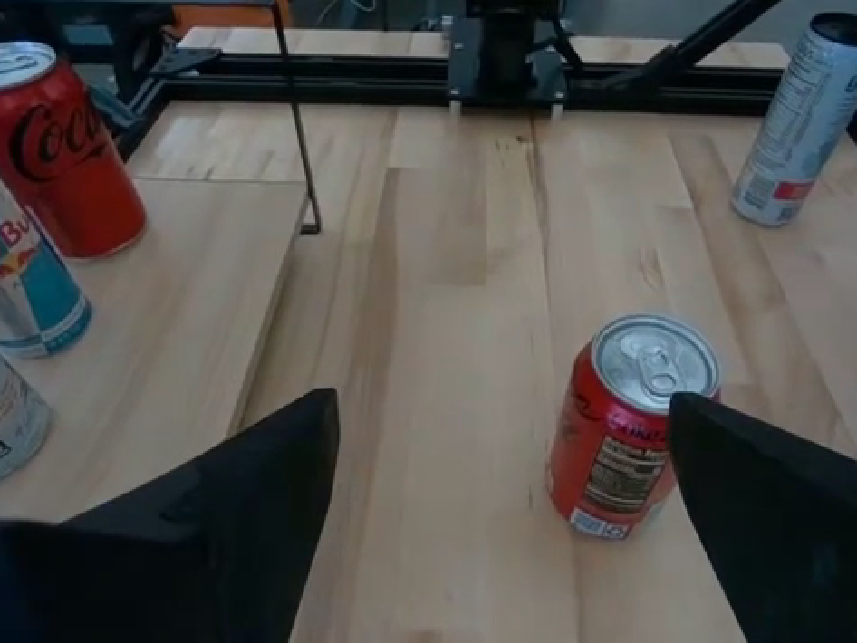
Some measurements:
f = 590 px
end effector lateral offset to the red can at [29, 116] (inches) = 9.9 to the left
fingertip move to the silver can at [843, 47] (inches) = 9.6 to the right, then 3.8 up, then 13.2 forward
Hand cam up/down from the gripper axis for the red can at [29, 116] = up
the red can at [29, 116] forward distance from tips along the approach axis (inches) = 9.5
